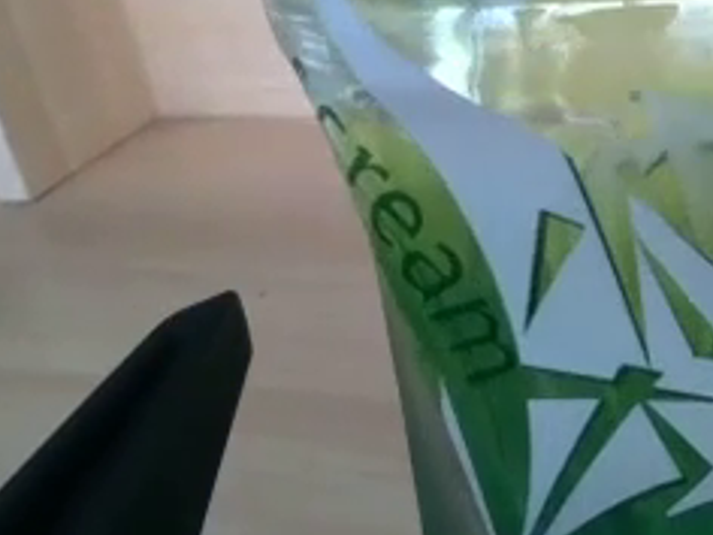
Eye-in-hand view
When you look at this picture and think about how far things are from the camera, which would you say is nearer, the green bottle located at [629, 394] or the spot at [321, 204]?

The green bottle located at [629, 394], I think.

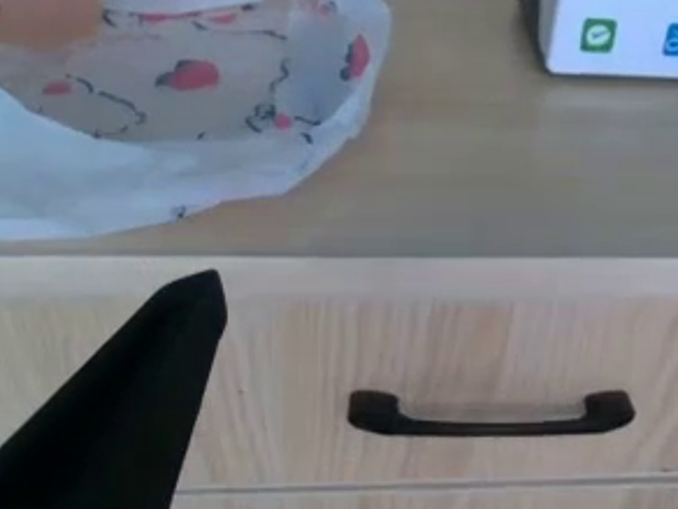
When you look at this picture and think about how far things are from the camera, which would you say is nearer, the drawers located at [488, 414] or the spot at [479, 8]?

The drawers located at [488, 414], I think.

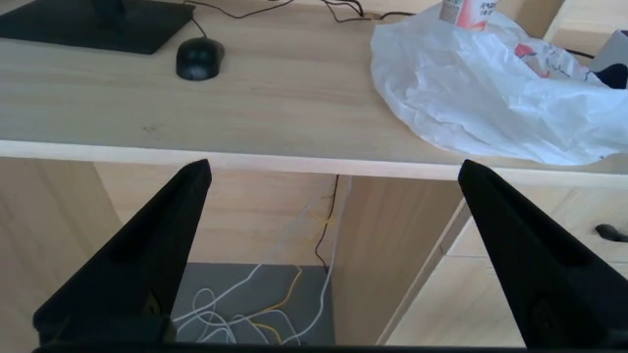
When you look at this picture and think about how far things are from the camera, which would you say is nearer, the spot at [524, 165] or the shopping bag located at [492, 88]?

The shopping bag located at [492, 88], I think.

